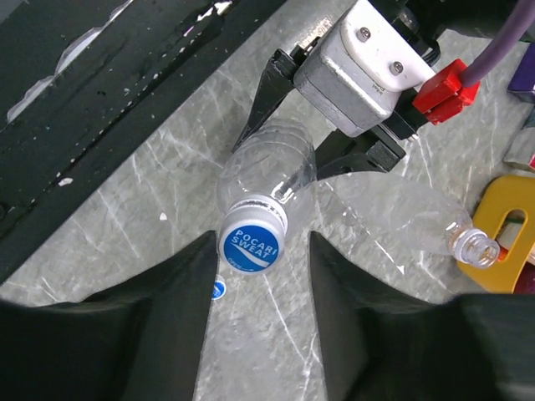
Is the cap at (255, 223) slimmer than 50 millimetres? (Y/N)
Y
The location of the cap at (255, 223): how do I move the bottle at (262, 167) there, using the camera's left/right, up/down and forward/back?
left by 2 millimetres; down by 28 millimetres; back by 45 millimetres
